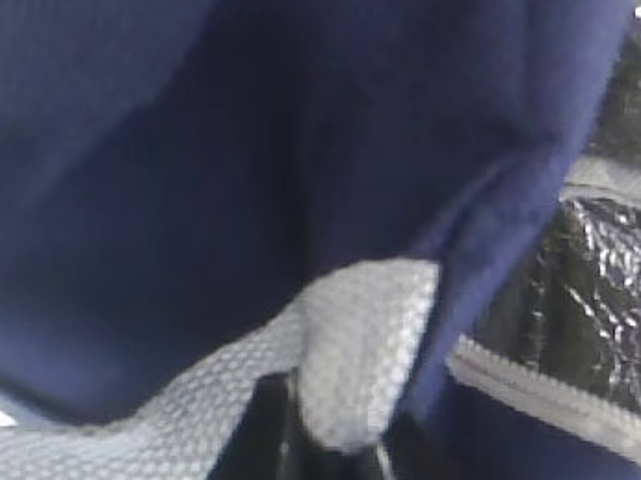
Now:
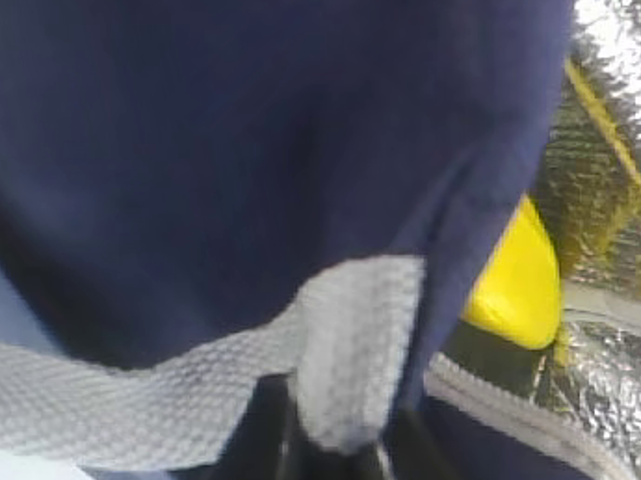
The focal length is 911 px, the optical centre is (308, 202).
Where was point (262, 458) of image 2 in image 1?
on the gripper
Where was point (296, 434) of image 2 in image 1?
on the gripper
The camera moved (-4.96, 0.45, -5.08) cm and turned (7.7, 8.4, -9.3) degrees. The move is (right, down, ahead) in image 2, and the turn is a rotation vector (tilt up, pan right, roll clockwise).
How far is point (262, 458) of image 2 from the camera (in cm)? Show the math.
In image 1: it moves with the camera, so can't triangulate
Estimated depth ≈ 9.3 cm
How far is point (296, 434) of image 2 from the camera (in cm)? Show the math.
In image 1: it moves with the camera, so can't triangulate
Estimated depth ≈ 9.9 cm
